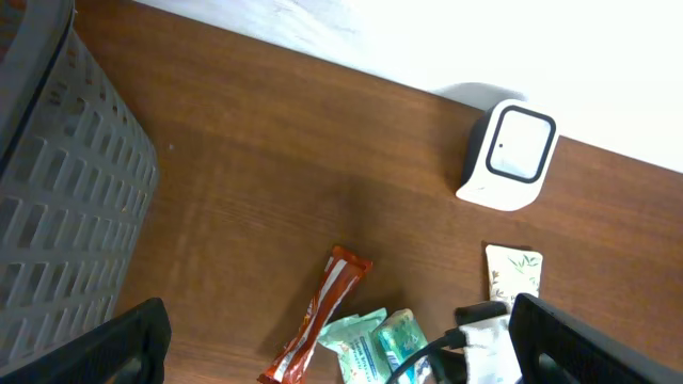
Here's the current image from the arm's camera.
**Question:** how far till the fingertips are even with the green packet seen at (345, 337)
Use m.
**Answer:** 0.216 m

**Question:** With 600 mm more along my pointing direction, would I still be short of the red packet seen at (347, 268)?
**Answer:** no

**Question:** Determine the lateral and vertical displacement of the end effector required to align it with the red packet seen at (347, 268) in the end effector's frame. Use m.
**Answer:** right by 0.006 m; down by 0.206 m

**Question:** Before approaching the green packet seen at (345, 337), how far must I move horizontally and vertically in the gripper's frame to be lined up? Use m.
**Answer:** right by 0.003 m; down by 0.254 m

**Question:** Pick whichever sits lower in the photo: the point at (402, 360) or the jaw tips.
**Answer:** the point at (402, 360)

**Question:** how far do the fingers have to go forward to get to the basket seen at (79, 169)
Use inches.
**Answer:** 6.4 in

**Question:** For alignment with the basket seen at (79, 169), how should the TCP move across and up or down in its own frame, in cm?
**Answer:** left by 19.2 cm; down by 2.2 cm

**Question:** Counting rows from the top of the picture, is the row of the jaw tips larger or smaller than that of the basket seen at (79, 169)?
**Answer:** larger

